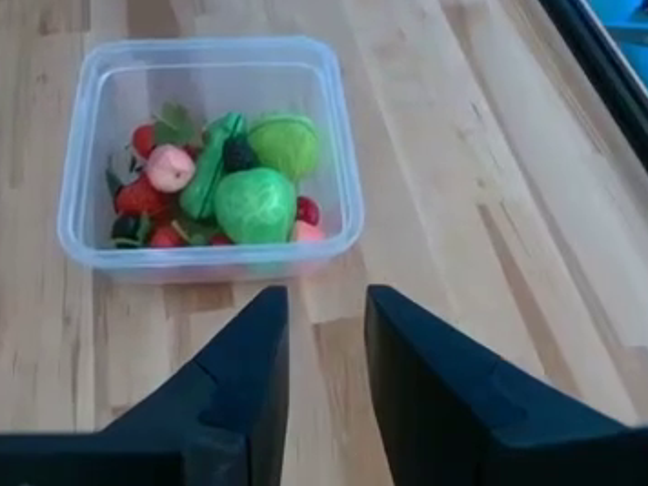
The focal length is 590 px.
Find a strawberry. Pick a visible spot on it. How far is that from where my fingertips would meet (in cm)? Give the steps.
Where the fingertips would meet: pixel (336, 310), depth ≈ 10.9 cm
Strawberry: pixel (141, 199), depth ≈ 37.9 cm
Forward = object depth − fingertip depth = 37.9 − 10.9 = 27.0 cm
Right of the fingertips ≈ -9.9 cm
Down from the fingertips ≈ -2.5 cm
Distance = √(forward² + right² + down²) = √(27.0² + (-9.9)² + (-2.5)²) = 28.9 cm
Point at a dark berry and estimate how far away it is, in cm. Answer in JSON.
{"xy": [241, 161], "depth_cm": 37.8}
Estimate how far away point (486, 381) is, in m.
0.069
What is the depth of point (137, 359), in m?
0.350
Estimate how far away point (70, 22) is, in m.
0.507
